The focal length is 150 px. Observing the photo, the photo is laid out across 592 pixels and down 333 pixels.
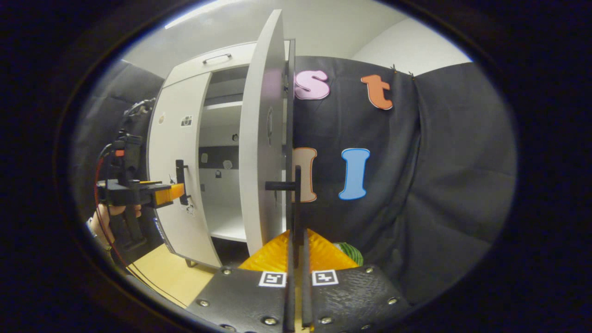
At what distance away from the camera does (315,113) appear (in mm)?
543

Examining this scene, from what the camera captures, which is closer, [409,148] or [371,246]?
[409,148]

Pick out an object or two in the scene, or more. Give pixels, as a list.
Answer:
- floor (171, 277)

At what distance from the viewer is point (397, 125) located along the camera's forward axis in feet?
1.79

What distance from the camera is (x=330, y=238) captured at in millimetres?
656

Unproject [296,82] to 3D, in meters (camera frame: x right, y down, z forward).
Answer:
(-0.001, -0.406, 0.505)

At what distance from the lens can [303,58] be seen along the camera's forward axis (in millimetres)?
486

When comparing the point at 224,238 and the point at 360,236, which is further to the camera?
the point at 360,236

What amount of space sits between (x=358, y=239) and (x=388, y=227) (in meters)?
0.19

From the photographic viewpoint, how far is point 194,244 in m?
0.35

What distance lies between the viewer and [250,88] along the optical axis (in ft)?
0.32

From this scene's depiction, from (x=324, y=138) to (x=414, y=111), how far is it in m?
0.53

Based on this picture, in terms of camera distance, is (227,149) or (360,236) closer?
(227,149)

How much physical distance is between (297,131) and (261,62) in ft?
1.52

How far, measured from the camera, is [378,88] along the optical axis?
0.51 m

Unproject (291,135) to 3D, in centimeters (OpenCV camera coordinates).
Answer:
(-1.1, -8.0, 29.4)

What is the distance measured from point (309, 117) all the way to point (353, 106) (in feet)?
0.66

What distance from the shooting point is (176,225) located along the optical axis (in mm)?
329
